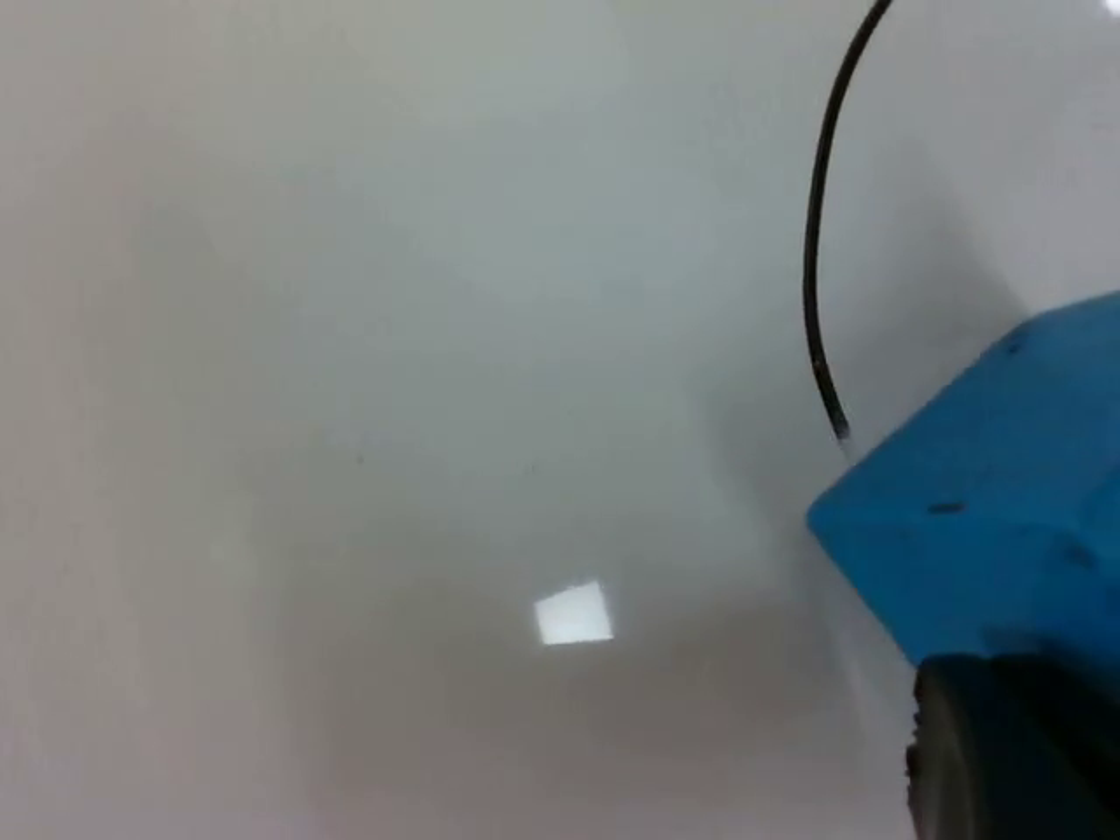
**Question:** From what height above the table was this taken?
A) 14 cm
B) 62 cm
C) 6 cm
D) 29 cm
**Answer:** A) 14 cm

